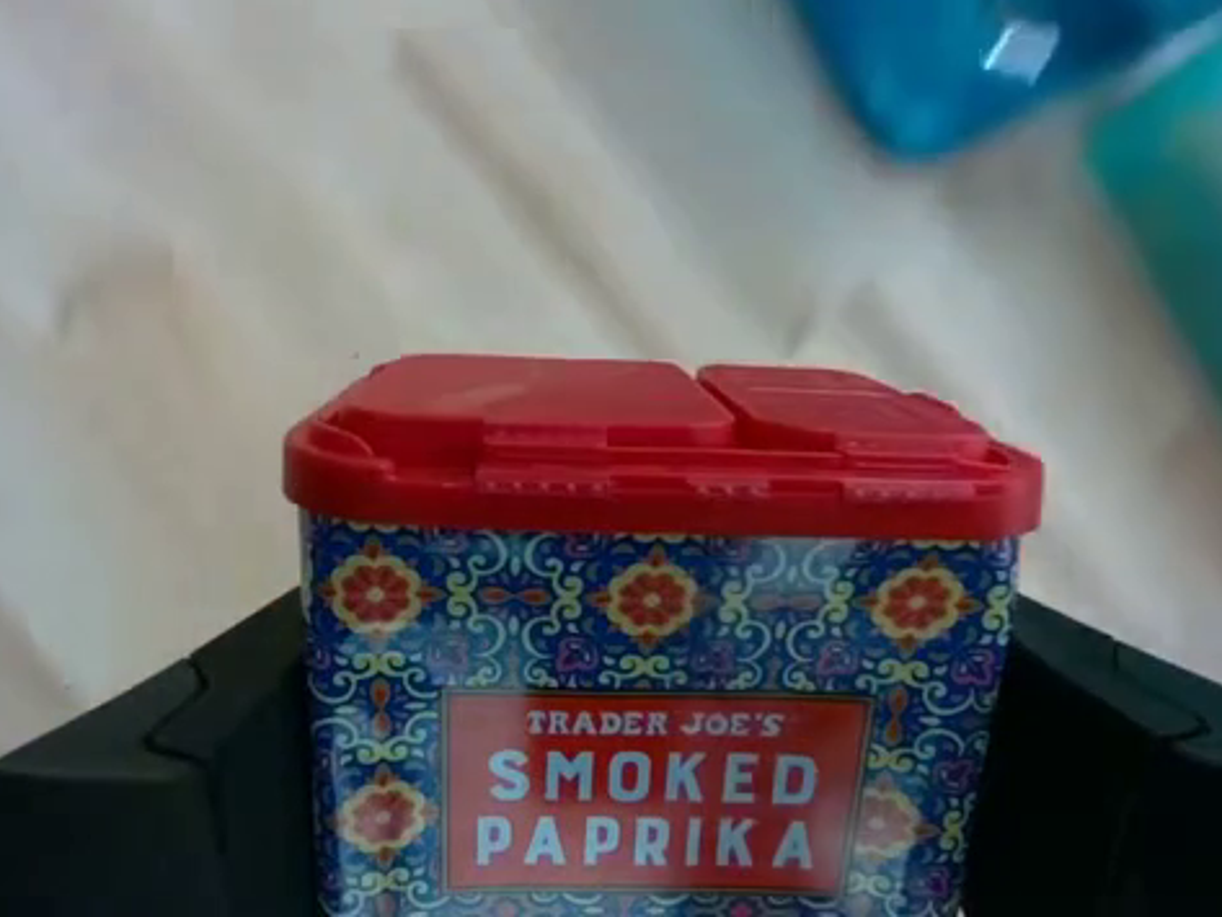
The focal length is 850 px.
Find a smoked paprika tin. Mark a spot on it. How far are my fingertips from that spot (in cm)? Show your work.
Where the fingertips would meet: pixel (644, 591), depth ≈ 10.9 cm
Smoked paprika tin: pixel (660, 569), depth ≈ 6.6 cm
Forward = object depth − fingertip depth = 6.6 − 10.9 = -4.3 cm
Right of the fingertips ≈ -0.3 cm
Down from the fingertips ≈ -0.9 cm
Total distance = √(forward² + right² + down²) = √((-4.3)² + (-0.3)² + (-0.9)²) = 4.4 cm
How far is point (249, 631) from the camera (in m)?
0.081
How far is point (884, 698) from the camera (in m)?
0.069
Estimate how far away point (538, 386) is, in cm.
8.5
